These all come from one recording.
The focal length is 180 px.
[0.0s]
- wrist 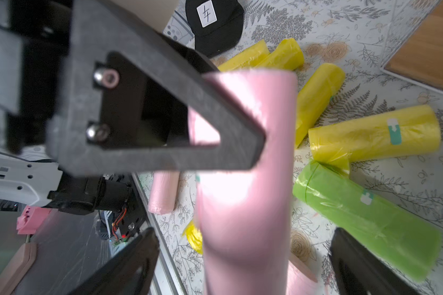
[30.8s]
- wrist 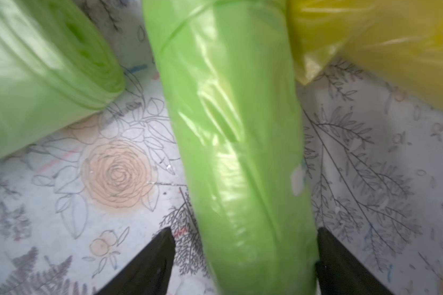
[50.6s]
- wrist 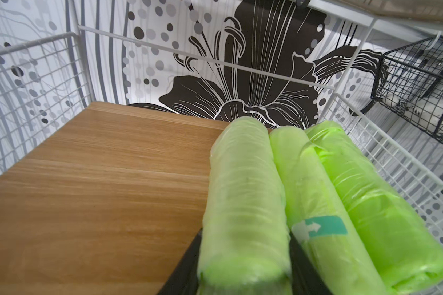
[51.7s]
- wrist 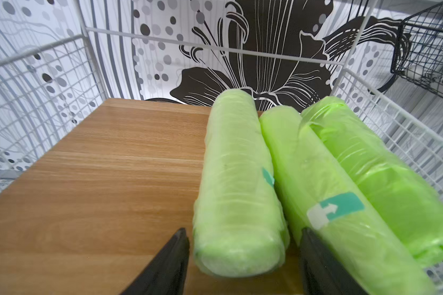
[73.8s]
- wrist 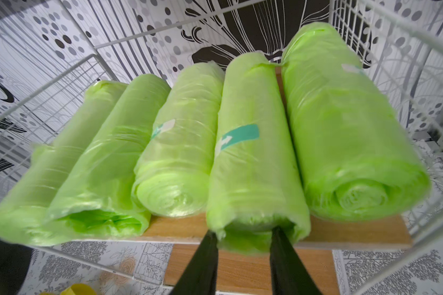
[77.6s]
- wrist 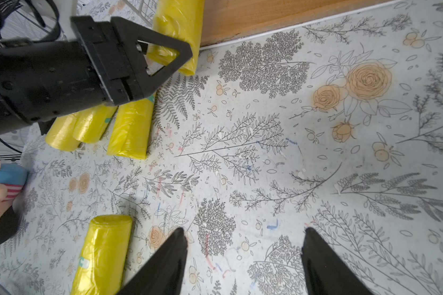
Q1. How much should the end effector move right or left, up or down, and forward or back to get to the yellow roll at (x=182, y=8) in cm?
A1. left 7.8, then up 11.9, then forward 19.8

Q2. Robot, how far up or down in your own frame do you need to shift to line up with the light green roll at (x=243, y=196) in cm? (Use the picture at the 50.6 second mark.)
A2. up 2.8

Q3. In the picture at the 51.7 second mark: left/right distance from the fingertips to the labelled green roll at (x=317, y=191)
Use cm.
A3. right 3.9

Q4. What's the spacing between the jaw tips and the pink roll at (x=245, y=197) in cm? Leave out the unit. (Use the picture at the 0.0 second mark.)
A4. 3.3

